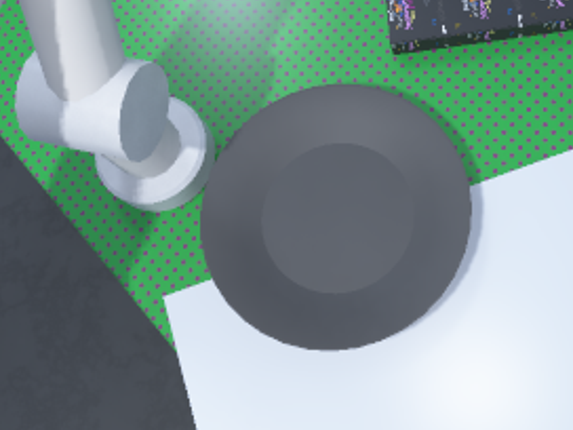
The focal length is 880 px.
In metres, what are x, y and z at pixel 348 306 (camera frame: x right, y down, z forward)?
(0.053, 0.077, 0.747)

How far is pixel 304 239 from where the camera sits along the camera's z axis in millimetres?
776

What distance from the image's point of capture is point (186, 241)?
0.807m

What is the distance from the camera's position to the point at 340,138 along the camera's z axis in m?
0.790

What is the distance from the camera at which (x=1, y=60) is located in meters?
0.901

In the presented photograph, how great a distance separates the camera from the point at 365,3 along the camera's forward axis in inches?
32.49

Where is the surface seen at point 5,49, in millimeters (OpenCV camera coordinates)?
(-273, -163, 903)

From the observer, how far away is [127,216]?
2.712 ft

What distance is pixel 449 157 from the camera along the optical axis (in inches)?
29.41

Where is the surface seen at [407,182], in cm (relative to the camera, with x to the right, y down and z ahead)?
(10.6, -2.8, 76.6)

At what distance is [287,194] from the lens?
2.592 feet

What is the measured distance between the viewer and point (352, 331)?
0.732 meters
